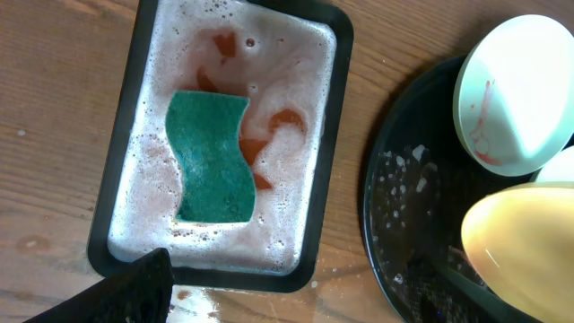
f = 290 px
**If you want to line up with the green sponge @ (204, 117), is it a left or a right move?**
left

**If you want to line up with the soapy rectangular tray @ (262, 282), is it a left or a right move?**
left

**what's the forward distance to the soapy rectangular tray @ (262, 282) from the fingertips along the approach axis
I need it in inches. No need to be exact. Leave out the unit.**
5

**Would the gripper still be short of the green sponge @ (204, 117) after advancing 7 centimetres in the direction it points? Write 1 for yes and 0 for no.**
1

